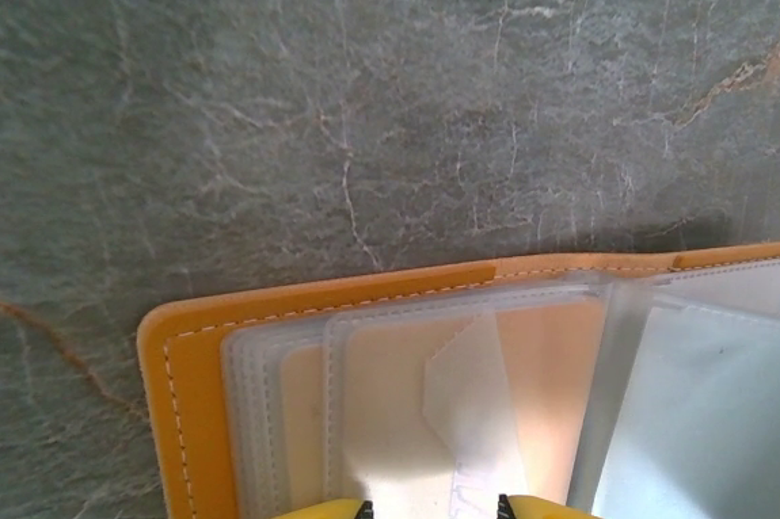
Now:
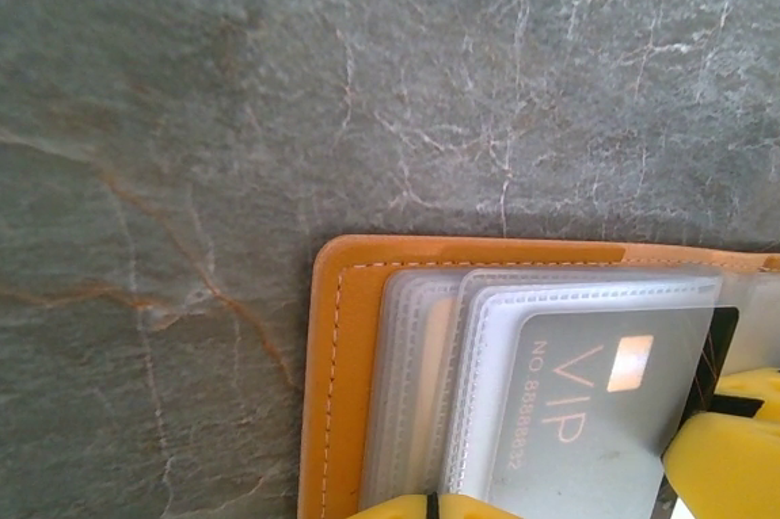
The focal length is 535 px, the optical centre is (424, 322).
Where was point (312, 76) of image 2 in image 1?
[71, 39]
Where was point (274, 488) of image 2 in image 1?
[104, 512]
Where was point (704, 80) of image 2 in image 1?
[576, 48]
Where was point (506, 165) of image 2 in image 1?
[344, 144]
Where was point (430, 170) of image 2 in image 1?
[248, 150]
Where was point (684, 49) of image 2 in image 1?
[547, 13]
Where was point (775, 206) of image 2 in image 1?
[673, 185]
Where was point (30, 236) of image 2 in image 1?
out of view
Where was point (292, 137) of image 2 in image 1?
[56, 113]
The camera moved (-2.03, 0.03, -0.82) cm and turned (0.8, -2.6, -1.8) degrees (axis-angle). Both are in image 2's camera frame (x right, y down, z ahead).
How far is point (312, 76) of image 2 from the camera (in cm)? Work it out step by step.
Same point in image 1: (71, 39)
Lens distortion: small
Corrected for the turn = (71, 39) rotated by (-0.8, 2.6, 1.8) degrees = (116, 46)
Parallax in x = 116 - 312 = -196 px
Pixels from centre = 116 - 424 = -308 px
Depth = (focal length * move right - pixels from centre * move ahead) / parallax = (535 * (-2.03) - (-308) * (-0.82)) / (-196) = (-1086.05 - 252.56) / (-196) = -1338.61 / (-196) = 6.8 cm
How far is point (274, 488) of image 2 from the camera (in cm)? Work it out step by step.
Same point in image 1: (104, 512)
Lens distortion: small
Corrected for the turn = (104, 512) rotated by (-0.8, 2.6, 1.8) degrees = (129, 506)
Parallax in x = 129 - 274 = -145 px
Pixels from centre = 129 - 424 = -295 px
Depth = (focal length * move right - pixels from centre * move ahead) / parallax = (535 * (-2.03) - (-295) * (-0.82)) / (-145) = (-1086.05 - 241.9) / (-145) = -1327.95 / (-145) = 9.2 cm
